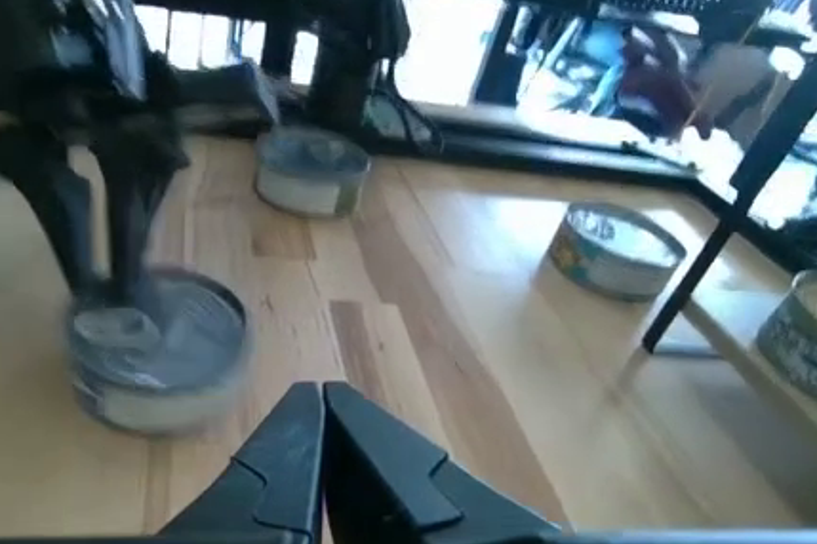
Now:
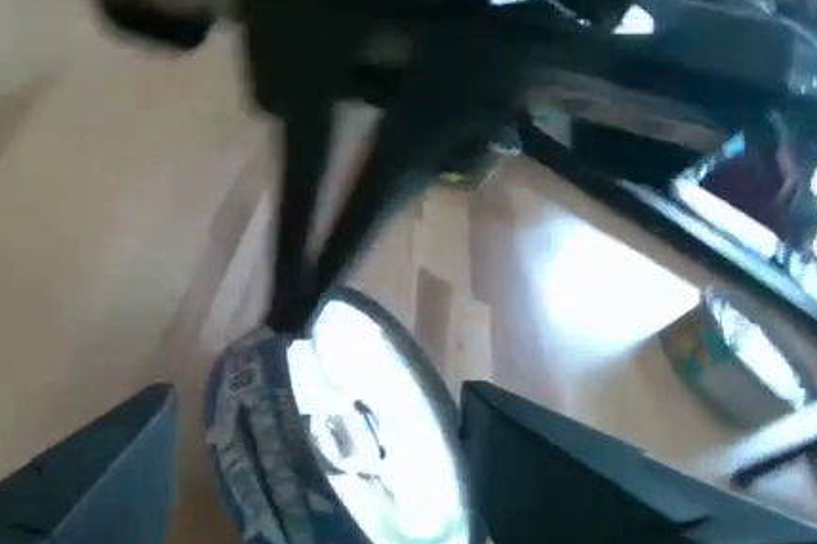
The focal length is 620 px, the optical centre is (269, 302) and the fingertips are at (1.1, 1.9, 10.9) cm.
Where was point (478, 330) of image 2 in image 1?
[393, 325]
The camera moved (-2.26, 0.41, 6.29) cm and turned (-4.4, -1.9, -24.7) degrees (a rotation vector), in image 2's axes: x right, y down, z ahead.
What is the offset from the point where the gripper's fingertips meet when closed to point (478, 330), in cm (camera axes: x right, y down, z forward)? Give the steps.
Same point in image 1: (393, 325)
Lens distortion: small
With the camera's turn undone = (393, 325) rotated by (4.4, 1.9, 24.7) degrees = (403, 333)
Disparity in x = 403 - 478 = -75 px
Pixels from centre = 403 - 269 = 134 px
Depth = (focal length · move right - pixels from centre · move ahead) / disparity = (620 · (-2.26) - 134 · 6.29) / (-75) = (-1401.2 - 842.86) / (-75) = -2244.06 / (-75) = 29.9 cm
Right of the camera = (x - centre x) · depth / focal length = (478 - 269) · 29.9 / 620 = 10.1 cm
Down from the camera = (y - centre y) · depth / focal length = (330 - 302) · 29.9 / 620 = 1.4 cm
Offset = (right, down, depth) - fingertips = (10.1, 1.4, 29.9) - (1.1, 1.9, 10.9) = (9.0, -0.5, 19.0) cm
Between the fingers? no
